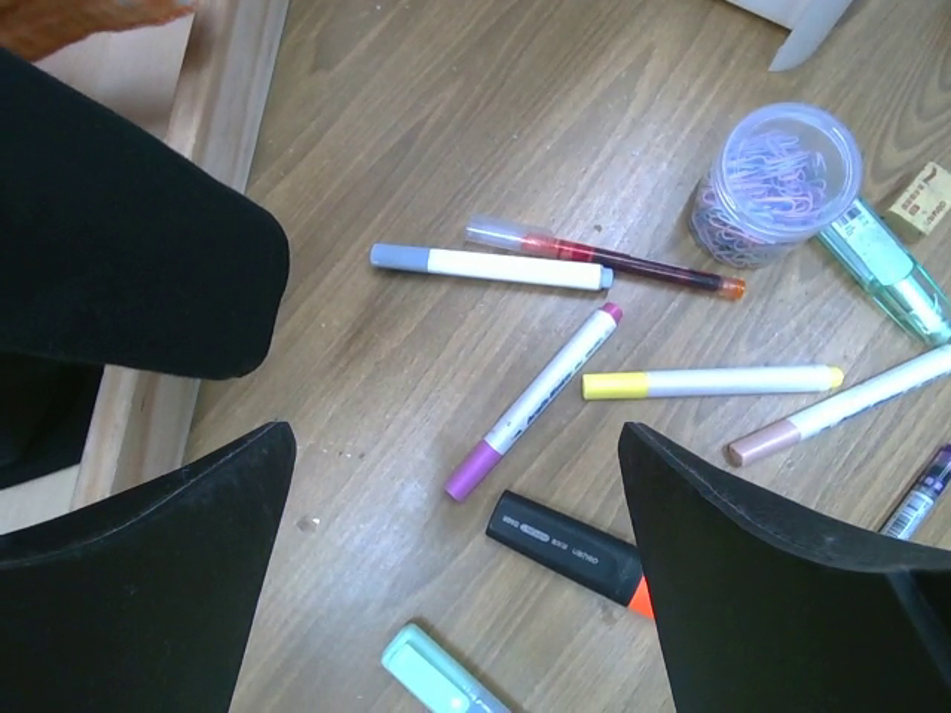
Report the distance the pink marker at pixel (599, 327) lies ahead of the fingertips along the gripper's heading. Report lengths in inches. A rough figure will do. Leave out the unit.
4

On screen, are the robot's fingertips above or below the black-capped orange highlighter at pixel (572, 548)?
above

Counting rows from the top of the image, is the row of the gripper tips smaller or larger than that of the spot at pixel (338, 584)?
smaller

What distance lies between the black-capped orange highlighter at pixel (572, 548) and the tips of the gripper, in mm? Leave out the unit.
144

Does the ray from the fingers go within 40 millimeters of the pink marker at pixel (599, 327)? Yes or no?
no

